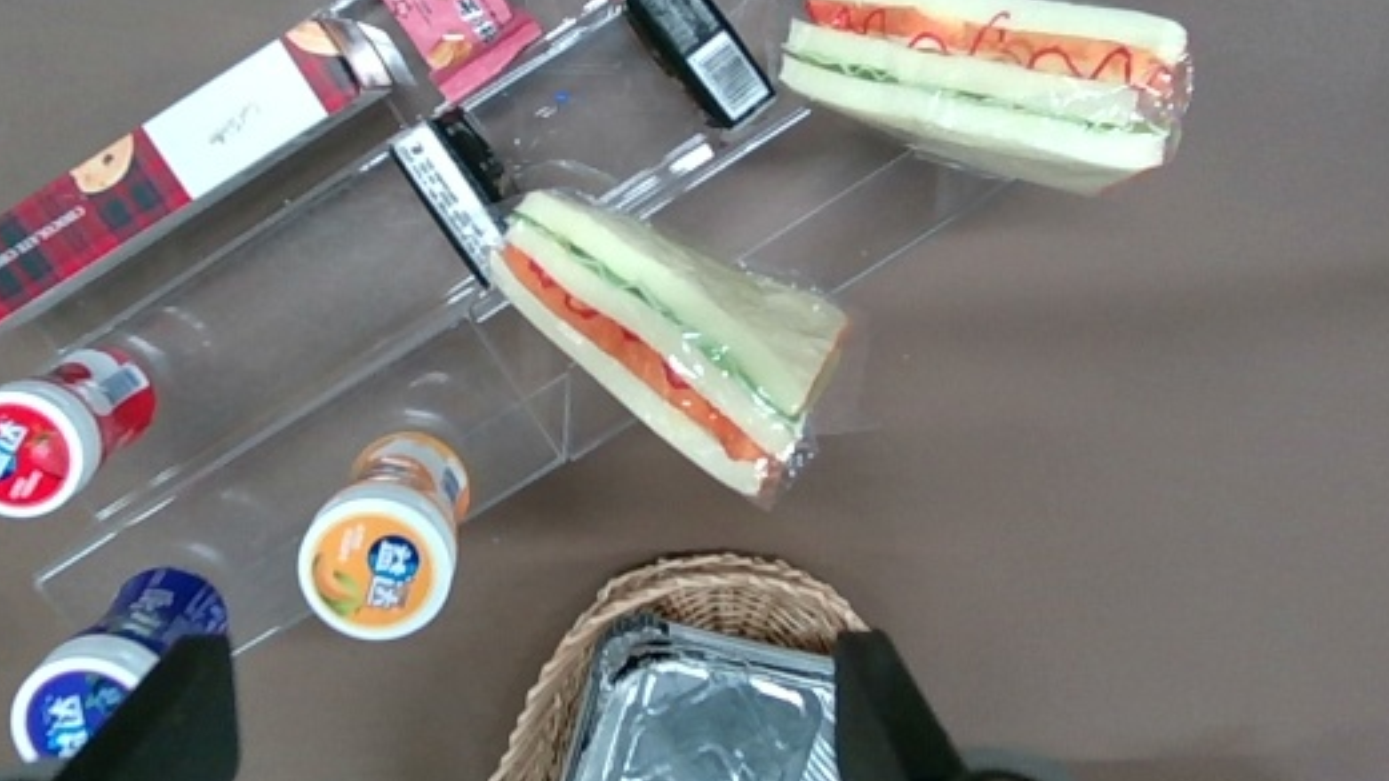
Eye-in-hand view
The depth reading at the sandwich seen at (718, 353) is 0.348 m.
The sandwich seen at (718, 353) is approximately 0.063 m in width.
